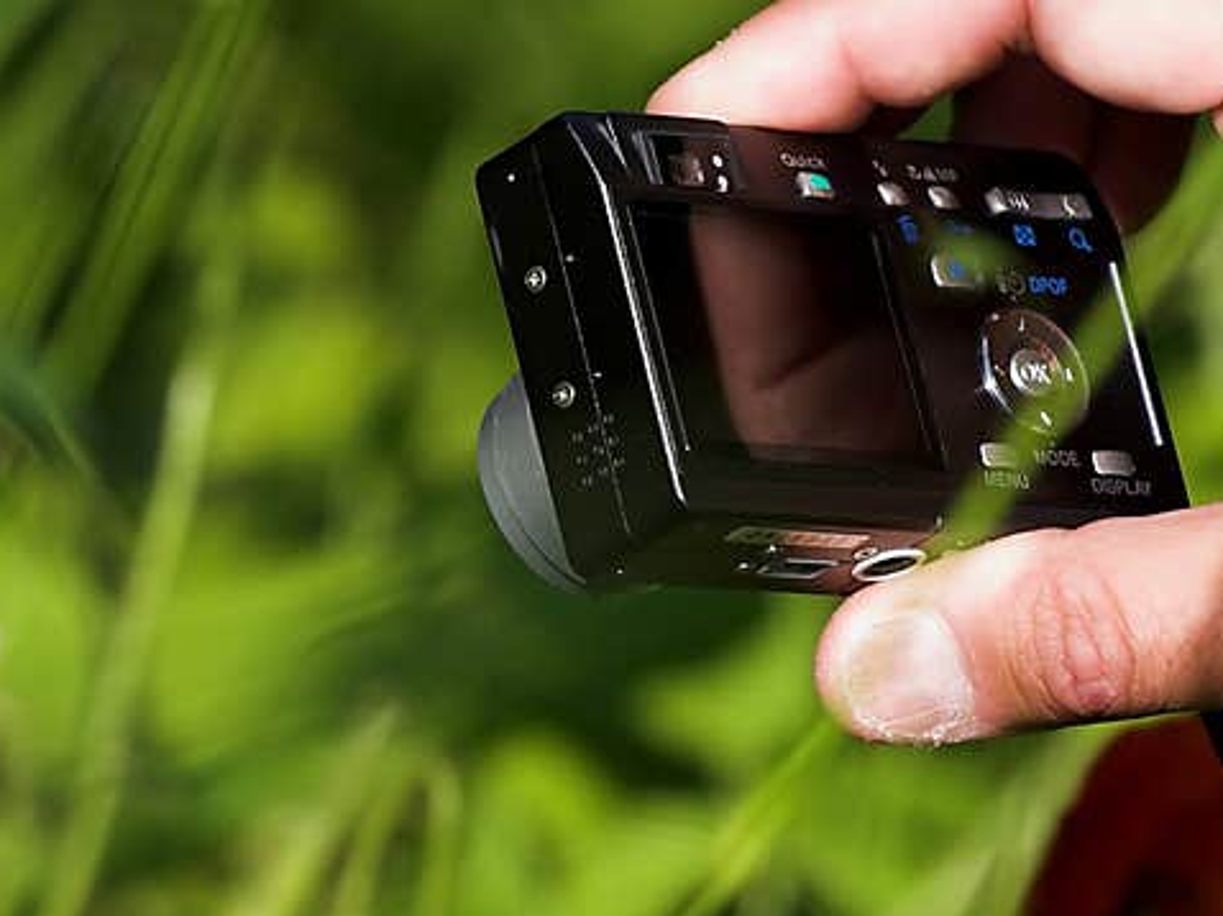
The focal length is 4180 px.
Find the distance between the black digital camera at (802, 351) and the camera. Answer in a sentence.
The estimated depth of the black digital camera at (802, 351) from the camera is 55.5 cm.
